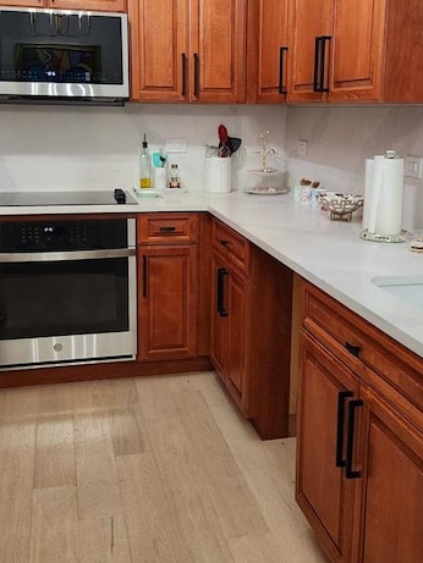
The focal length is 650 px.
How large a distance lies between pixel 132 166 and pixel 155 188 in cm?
21

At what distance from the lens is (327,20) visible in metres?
2.41

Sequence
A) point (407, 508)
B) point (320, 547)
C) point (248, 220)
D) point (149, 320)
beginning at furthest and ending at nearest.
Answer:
point (149, 320), point (248, 220), point (320, 547), point (407, 508)

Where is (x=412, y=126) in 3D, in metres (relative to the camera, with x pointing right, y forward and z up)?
(0.76, 2.41, 0.59)

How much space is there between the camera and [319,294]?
189cm

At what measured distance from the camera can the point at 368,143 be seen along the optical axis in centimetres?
276

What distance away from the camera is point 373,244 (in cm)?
221

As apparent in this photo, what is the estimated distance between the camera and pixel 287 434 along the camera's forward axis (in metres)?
2.81

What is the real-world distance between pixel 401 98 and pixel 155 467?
1.62m

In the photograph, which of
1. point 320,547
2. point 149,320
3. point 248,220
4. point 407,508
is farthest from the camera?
point 149,320

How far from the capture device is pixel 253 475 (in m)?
2.52

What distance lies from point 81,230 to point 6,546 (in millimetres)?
1444

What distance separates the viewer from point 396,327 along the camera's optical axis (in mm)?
1408

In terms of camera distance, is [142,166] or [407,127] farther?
[142,166]

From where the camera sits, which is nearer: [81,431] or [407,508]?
[407,508]

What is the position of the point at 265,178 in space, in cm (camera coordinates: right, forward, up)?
(32, 382, 61)

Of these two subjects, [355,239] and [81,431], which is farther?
[81,431]

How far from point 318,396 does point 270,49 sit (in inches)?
74.8

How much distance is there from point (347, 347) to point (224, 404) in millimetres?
1486

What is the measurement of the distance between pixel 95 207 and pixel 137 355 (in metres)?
0.79

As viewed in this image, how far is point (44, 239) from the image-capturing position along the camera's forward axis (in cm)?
308

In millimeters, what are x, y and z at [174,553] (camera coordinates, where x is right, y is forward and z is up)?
(-114, 2101, -839)

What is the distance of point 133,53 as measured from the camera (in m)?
3.22
